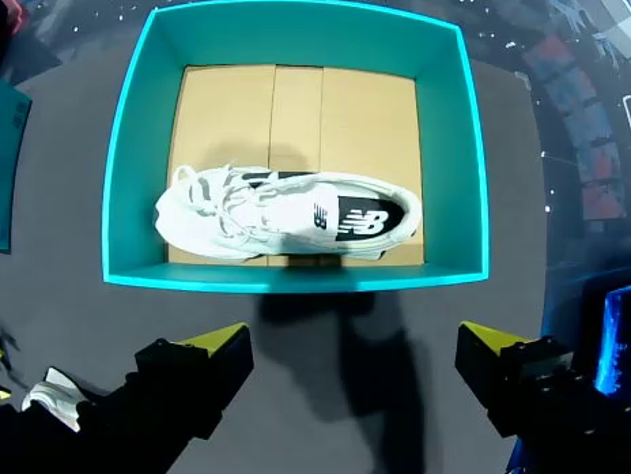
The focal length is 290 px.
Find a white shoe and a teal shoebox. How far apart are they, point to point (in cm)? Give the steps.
White shoe: pixel (287, 218), depth ≈ 26.7 cm
Teal shoebox: pixel (294, 8), depth ≈ 24.8 cm
Offset in the image plane ≈ 23.3 cm
Depth offset = 26.7 - 24.8 = 1.9 cm
Total distance = √(offset in the image plane² + depth offset²) = √(23.3² + 1.9²) = 23.4 cm
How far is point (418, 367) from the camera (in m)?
0.390
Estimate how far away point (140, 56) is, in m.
0.201
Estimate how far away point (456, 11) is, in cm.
47.5
